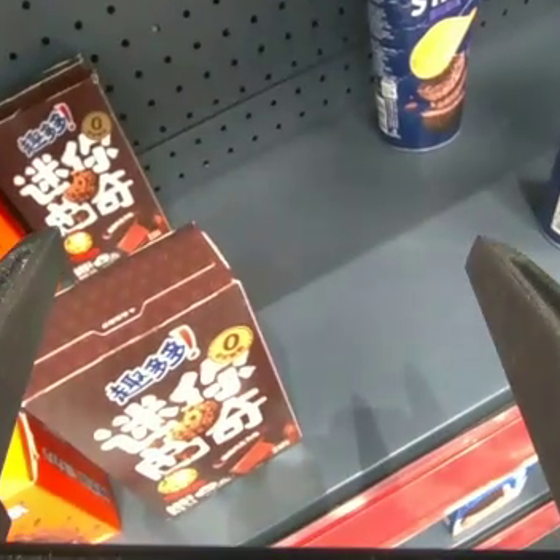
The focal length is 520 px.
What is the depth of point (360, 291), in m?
0.36
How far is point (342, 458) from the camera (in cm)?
29.5
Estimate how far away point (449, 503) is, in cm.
30.1
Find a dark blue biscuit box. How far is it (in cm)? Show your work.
Position in the image: (420, 18)
Edges: (374, 68), (466, 68)
Size in pixels = 466 - 374 = 92 px
Physical size ≈ 6.7 cm
Depth = focal length * physical size / size in pixels = 520 * 6.7 / 92 = 37.9 cm
